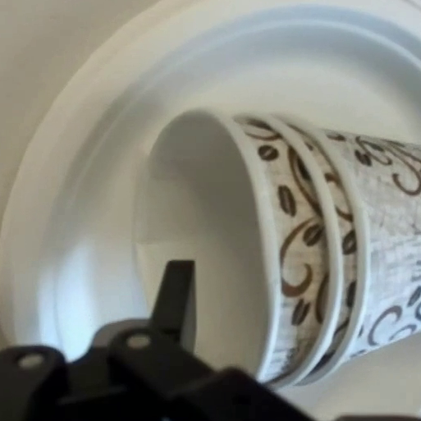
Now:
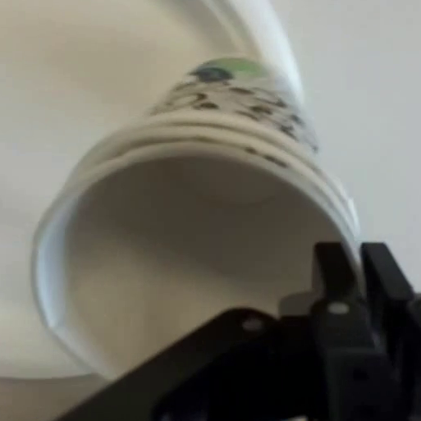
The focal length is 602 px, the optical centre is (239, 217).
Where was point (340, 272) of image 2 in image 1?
on the gripper
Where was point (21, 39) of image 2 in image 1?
out of view
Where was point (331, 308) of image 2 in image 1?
on the gripper
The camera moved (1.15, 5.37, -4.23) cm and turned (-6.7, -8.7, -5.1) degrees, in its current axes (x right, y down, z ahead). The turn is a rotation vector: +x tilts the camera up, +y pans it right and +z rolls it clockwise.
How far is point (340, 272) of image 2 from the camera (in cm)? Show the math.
Same point in image 1: it moves with the camera, so can't triangulate
Depth by eye ~ 14.8 cm
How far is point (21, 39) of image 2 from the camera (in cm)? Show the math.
Same point in image 1: out of view, so can't triangulate
Depth by eye ~ 25.0 cm
